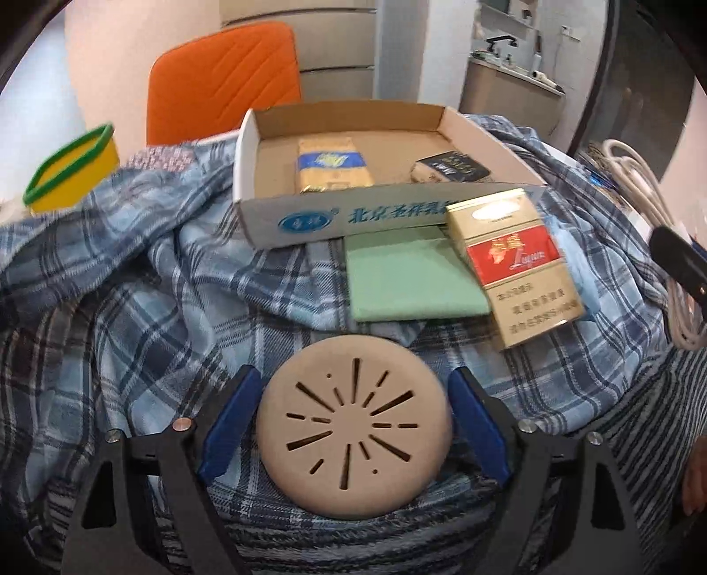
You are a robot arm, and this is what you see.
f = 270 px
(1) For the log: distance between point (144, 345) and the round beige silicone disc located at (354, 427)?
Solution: 125 millimeters
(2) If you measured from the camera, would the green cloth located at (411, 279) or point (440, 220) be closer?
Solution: The green cloth located at (411, 279)
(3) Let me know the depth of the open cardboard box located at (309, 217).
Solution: 149 millimeters
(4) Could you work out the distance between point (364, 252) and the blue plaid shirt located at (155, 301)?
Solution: 134 millimeters
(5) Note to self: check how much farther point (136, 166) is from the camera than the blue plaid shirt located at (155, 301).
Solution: 64 millimeters
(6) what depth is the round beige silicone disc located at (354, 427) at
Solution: 95 millimeters
